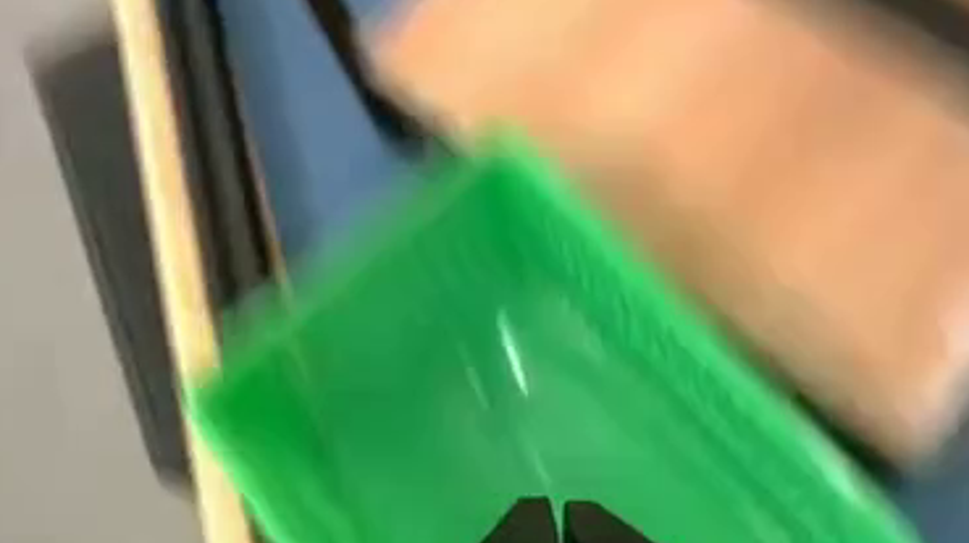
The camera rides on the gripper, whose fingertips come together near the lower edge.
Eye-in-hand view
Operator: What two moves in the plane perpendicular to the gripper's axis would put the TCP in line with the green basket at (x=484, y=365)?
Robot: left: 1.0cm / down: 2.8cm
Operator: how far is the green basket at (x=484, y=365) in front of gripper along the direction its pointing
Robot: around 15.1cm
